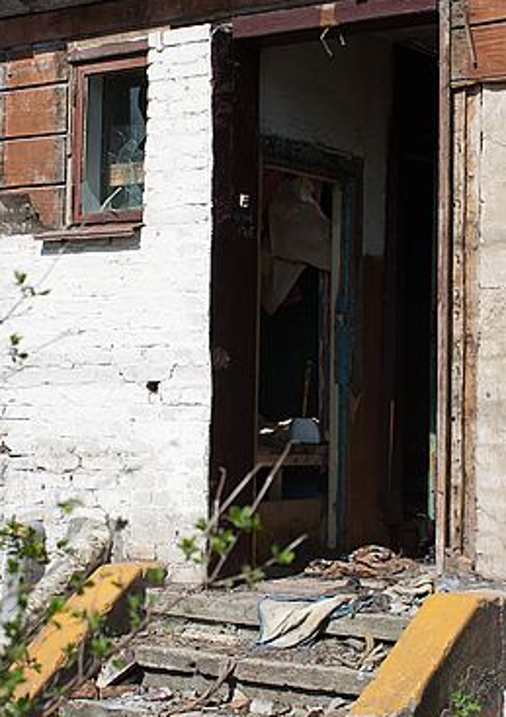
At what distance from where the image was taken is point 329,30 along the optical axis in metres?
8.56

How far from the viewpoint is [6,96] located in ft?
32.8

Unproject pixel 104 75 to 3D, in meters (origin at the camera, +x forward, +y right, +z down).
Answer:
(9.60, -0.94, -1.79)

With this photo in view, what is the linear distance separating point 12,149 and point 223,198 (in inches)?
69.3

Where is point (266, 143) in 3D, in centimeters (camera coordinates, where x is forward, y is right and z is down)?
(942, 9, -134)

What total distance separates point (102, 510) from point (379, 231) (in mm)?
3044

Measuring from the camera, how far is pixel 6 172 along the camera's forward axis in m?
9.92

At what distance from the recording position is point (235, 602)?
8.43m

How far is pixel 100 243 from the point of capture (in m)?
9.35

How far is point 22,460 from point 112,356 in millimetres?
980

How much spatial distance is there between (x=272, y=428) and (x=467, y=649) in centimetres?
322

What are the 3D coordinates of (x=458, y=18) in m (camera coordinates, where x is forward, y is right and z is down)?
(8.04, 1.09, -1.81)

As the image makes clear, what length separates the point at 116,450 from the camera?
919cm

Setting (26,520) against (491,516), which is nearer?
(491,516)

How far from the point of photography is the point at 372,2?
8379 mm

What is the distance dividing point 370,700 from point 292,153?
164 inches

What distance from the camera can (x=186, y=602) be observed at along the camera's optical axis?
8.68 m

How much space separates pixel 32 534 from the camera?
166 inches

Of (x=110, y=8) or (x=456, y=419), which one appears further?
(x=110, y=8)

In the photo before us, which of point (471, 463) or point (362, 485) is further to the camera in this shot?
point (362, 485)

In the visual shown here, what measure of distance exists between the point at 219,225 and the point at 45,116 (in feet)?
5.32
